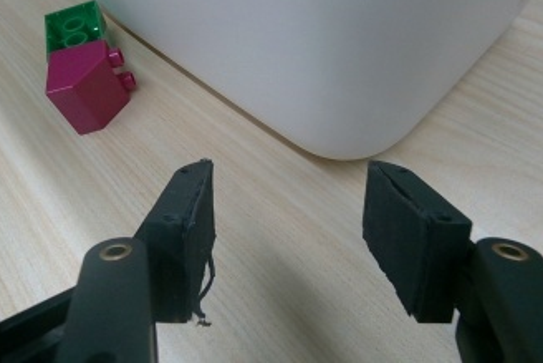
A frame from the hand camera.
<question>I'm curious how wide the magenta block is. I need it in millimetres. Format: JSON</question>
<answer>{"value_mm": 33}</answer>
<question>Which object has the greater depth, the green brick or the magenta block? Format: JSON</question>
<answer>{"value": "green brick"}</answer>
